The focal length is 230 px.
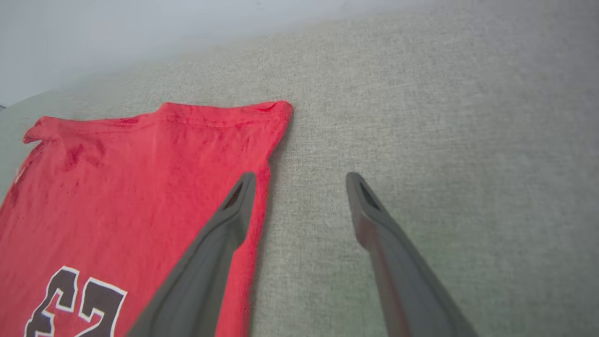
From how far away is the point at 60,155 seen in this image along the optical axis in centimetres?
22.8

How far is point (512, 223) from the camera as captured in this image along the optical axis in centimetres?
11.9

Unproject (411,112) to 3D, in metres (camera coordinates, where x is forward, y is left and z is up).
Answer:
(0.156, -0.077, 0.036)

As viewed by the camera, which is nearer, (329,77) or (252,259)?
(252,259)

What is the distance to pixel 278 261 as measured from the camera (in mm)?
139

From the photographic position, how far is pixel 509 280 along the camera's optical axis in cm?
11.0

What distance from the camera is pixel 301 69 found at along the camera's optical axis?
0.20 meters

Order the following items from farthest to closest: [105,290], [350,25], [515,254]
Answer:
[350,25]
[105,290]
[515,254]

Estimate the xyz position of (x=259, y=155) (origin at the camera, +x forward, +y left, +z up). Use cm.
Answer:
(16.7, 2.9, 0.7)

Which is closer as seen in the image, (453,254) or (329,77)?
(453,254)

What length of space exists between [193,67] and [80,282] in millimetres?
216

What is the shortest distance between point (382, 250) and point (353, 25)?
204 millimetres

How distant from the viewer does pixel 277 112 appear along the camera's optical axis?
0.580ft

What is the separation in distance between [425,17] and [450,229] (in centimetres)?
17.7

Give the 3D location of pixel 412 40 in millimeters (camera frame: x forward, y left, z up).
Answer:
(182, -92, 101)

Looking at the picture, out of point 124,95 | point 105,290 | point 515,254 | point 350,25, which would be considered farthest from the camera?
point 124,95

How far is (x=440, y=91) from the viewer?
0.16 metres

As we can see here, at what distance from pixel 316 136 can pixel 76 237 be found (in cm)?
22.2

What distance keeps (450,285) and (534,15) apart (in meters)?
0.22

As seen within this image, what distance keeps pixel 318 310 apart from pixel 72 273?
201 millimetres

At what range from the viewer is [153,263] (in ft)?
0.52

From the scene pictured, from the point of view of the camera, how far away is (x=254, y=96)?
0.642 ft

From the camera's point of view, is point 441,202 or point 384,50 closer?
point 441,202
